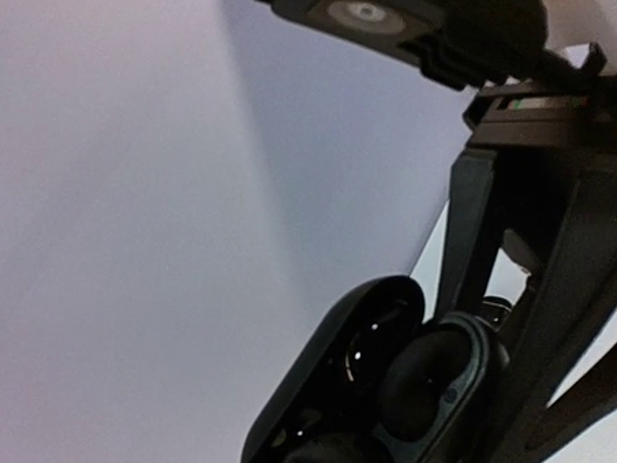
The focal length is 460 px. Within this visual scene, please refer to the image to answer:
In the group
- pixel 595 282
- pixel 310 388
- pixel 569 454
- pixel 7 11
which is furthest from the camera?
pixel 7 11

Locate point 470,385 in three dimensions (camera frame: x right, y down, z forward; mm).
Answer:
(34, 32, 91)

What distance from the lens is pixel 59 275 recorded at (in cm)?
49.6

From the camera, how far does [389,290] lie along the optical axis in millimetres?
105

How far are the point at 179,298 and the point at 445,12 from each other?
555 millimetres

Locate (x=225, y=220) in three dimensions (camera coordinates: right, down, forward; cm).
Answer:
(-11.0, -1.5, 61.2)

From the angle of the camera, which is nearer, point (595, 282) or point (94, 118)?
point (595, 282)

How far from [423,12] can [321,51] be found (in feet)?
2.234

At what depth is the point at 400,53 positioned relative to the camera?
0.312 ft

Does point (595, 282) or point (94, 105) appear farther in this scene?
point (94, 105)

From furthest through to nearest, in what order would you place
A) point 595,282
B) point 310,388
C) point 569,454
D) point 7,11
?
point 7,11 > point 569,454 > point 310,388 > point 595,282

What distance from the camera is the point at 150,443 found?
546 millimetres

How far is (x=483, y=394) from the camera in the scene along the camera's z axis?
0.092m

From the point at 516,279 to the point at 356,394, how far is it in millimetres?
598

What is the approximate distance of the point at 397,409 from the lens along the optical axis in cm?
9.5

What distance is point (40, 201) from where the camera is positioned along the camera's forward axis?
486 millimetres

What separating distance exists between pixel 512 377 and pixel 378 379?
0.031 meters

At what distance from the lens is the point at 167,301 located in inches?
22.32

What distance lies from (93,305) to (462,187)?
50.5cm

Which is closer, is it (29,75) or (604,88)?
(604,88)

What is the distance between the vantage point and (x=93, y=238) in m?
0.520

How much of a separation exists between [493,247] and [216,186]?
52.0 centimetres

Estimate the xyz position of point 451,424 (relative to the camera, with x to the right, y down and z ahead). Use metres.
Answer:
(0.031, 0.040, 0.090)
